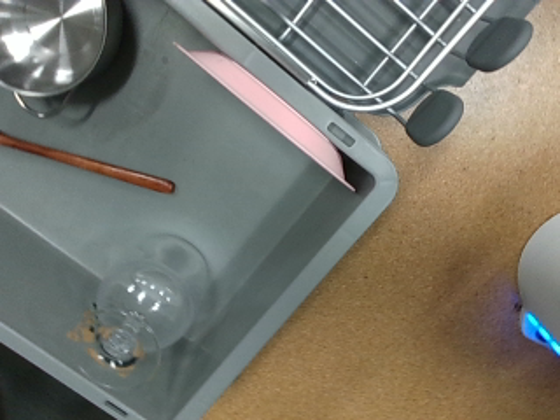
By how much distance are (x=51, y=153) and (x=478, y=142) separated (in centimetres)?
39.4

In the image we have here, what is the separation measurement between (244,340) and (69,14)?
306 mm

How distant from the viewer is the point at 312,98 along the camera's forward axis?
13.75 inches

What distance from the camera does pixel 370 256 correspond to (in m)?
0.553

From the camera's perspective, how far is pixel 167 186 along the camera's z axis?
1.589 feet

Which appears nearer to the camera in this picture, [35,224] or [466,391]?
[35,224]

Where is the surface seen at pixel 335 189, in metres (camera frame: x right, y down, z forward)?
(0.039, -0.016, 0.448)

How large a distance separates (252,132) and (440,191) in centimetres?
19.6

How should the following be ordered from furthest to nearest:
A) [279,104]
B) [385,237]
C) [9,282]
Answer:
[385,237] → [9,282] → [279,104]

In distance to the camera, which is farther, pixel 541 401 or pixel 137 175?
pixel 541 401

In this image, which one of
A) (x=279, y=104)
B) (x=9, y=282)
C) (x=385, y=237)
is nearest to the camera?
(x=279, y=104)

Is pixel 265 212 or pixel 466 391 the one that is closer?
pixel 265 212

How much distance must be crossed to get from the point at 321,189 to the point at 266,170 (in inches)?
2.06

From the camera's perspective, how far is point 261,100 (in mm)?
322

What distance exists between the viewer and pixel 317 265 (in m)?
0.384

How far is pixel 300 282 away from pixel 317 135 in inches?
4.39

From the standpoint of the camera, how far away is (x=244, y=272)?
516 millimetres

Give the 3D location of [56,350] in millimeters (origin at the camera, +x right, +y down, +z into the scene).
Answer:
(-183, 112, 425)

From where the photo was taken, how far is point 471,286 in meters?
0.556

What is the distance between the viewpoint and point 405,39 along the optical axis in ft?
1.336

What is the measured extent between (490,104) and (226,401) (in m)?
0.425

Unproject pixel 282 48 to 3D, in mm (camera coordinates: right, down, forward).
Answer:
(-4, -111, 368)

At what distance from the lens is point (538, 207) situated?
0.526 metres
